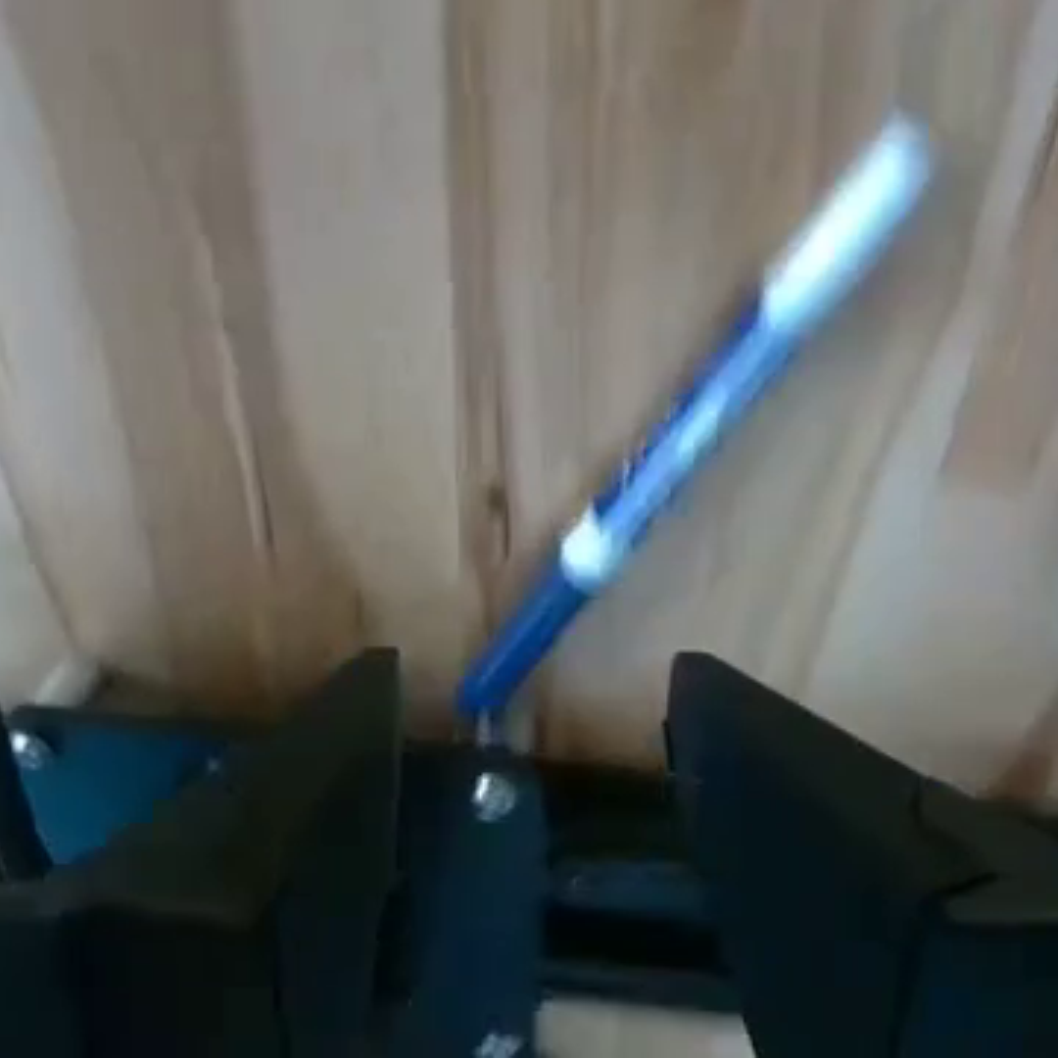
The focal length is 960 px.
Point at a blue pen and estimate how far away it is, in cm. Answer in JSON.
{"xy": [841, 239], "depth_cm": 14.8}
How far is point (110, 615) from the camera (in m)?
0.220
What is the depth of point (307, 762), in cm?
7.5
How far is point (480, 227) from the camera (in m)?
0.158
